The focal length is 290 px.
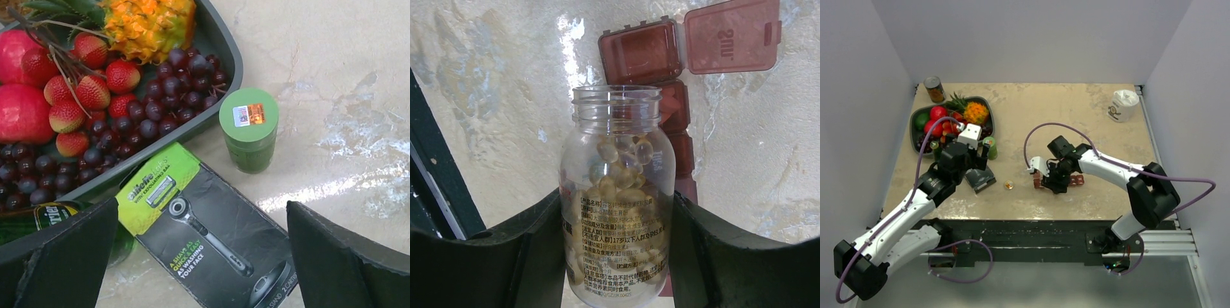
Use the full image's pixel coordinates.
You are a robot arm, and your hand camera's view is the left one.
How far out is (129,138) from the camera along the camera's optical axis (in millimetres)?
323

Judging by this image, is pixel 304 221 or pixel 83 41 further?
pixel 83 41

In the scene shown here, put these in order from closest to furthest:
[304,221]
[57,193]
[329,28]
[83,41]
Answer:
[304,221] < [57,193] < [83,41] < [329,28]

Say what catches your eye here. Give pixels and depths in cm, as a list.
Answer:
- razor box [212,238]: 26.5 cm
- green jar [249,127]: 23.4 cm
- fruit tray [220,59]: 35.8 cm

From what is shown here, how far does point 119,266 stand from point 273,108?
0.240 metres

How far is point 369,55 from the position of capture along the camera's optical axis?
34.7 centimetres

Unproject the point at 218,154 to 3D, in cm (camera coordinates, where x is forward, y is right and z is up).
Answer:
(34.3, 1.7, -0.1)

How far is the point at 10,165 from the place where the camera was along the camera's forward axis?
0.328 m

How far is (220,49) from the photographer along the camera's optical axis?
342 millimetres

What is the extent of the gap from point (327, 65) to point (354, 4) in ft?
0.326

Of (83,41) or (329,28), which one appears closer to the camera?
(83,41)

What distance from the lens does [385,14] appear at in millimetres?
360

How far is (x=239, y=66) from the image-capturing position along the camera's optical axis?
30.2 centimetres

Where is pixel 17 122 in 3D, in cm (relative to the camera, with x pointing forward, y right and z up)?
(32.5, -20.6, 3.5)

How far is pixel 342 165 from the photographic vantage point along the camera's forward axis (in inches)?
12.33

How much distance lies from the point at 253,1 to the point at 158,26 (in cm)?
16.7

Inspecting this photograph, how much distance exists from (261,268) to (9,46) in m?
0.373

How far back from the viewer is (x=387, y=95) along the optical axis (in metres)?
0.328
